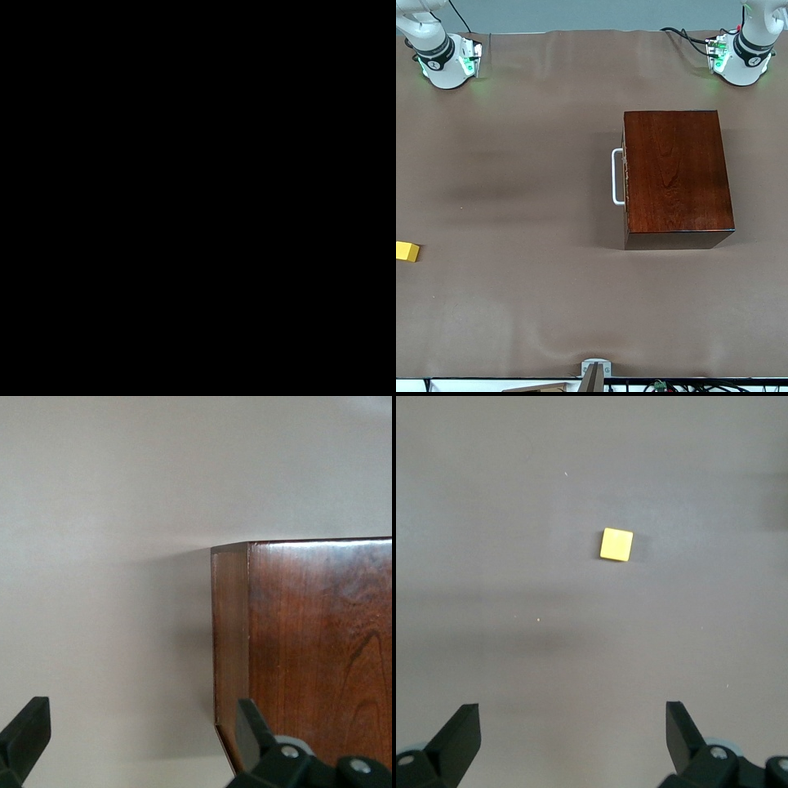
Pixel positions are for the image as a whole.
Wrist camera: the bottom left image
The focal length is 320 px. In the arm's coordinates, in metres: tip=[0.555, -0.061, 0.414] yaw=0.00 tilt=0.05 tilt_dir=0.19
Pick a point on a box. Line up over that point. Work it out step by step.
Box: at (331, 657)
Spot straight below the gripper: (146, 611)
Error right in the picture: about 0.227 m
Error up in the picture: about -0.036 m
Picture right, in the arm's axes = (cos(yaw), sin(yaw)) = (cos(0.00), sin(0.00)) = (1.000, 0.000)
Picture up, in the arm's axes = (-sin(yaw), cos(yaw)) = (0.000, 1.000)
Move = error right * picture right + error up * picture up = 0.227 * (1.000, 0.000) + (-0.036) * (0.000, 1.000) = (0.227, -0.036) m
Target = tip + move = (0.555, -0.061) + (0.227, -0.036) = (0.782, -0.097) m
Length of the move = sqrt(0.227^2 + (-0.036)^2) = 0.230 m
Already lined up (within 0.02 m)? 0.230 >= 0.02, so no
